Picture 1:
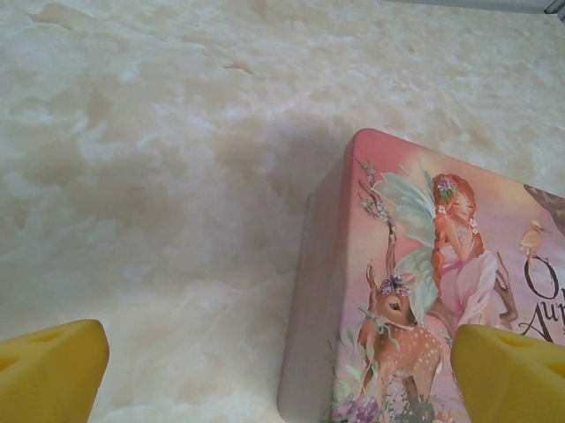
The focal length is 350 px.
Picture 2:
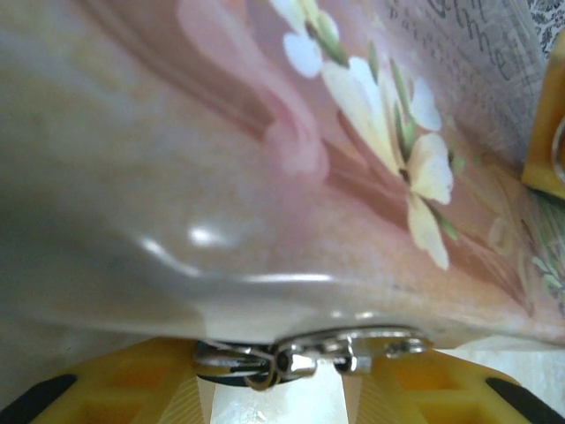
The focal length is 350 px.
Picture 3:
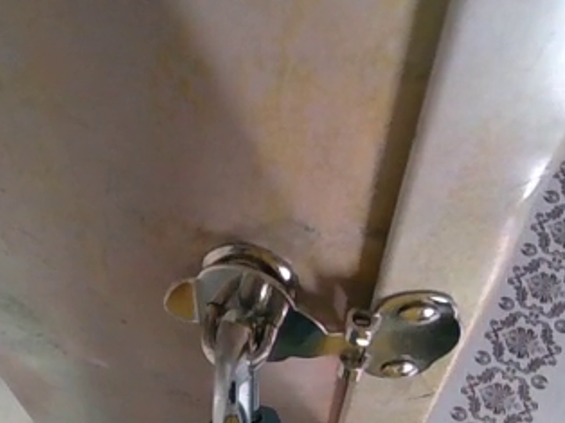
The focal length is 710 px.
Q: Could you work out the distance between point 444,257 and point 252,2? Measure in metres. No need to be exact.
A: about 0.03 meters
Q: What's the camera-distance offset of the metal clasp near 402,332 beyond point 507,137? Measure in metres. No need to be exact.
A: about 0.02 meters
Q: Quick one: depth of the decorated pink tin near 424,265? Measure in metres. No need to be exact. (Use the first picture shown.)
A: about 0.19 meters
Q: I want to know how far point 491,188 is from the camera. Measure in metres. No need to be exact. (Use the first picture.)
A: about 0.23 meters
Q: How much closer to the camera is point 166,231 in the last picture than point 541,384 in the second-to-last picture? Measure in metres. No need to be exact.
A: 0.19 meters
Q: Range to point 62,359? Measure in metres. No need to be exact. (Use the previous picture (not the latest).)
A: about 0.09 meters
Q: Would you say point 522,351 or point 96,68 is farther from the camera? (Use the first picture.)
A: point 96,68
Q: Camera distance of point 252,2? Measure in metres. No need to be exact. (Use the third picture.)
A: about 0.06 meters
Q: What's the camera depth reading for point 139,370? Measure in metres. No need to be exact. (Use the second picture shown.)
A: about 0.07 meters
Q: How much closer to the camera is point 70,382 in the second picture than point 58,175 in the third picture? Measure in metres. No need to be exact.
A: 0.02 meters
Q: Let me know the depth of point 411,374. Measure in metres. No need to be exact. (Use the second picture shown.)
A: about 0.07 meters
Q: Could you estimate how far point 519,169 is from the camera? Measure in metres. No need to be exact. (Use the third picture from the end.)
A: about 0.39 meters
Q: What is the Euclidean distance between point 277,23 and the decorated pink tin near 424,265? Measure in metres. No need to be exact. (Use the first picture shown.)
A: about 0.30 meters
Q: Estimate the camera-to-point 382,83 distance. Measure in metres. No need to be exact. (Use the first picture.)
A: about 0.38 meters
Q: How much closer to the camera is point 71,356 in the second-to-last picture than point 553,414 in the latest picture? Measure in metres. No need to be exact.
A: 0.60 meters
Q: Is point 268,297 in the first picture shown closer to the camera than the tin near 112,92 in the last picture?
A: no
